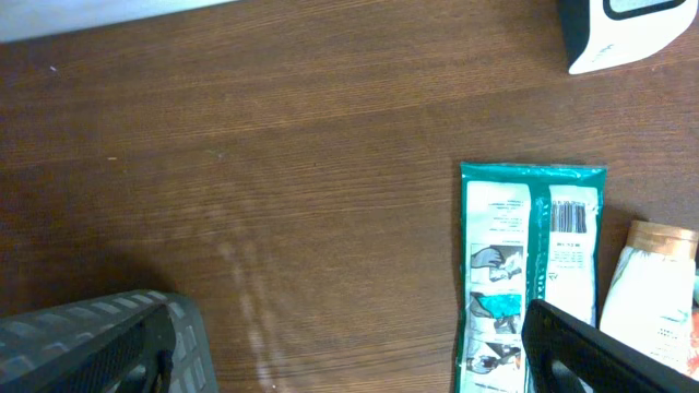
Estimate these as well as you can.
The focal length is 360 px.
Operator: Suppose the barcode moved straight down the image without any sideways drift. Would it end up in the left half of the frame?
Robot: no
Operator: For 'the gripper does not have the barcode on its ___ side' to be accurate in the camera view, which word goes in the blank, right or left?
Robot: left
